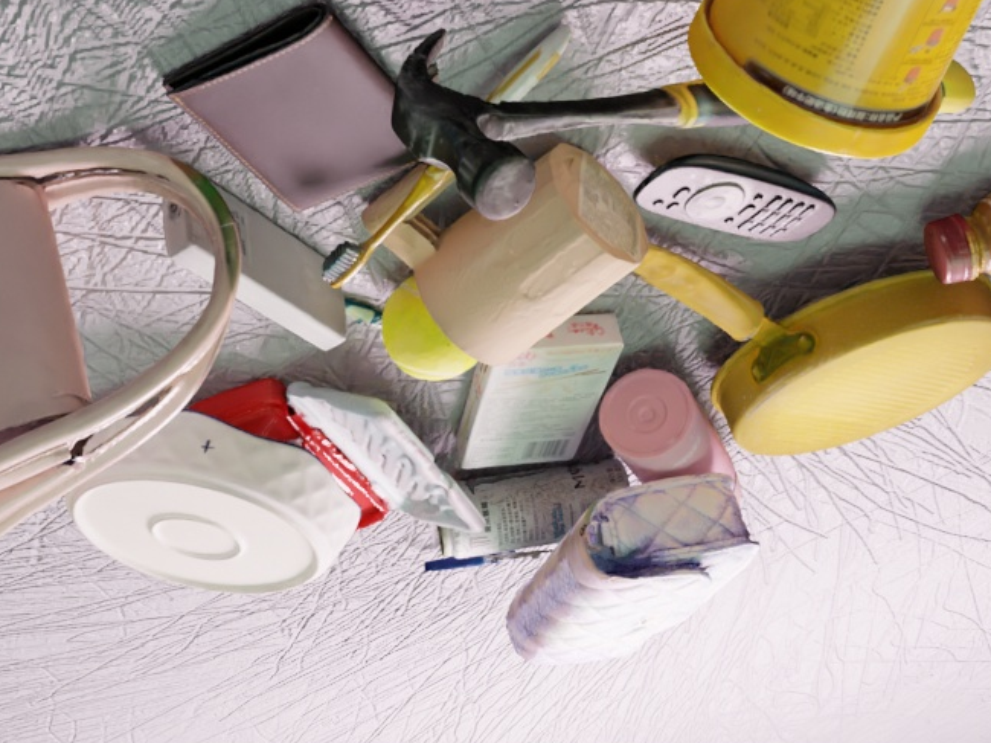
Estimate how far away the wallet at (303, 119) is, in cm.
70.5
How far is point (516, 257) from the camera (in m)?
0.725
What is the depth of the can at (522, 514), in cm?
106.2
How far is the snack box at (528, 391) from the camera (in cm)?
95.4
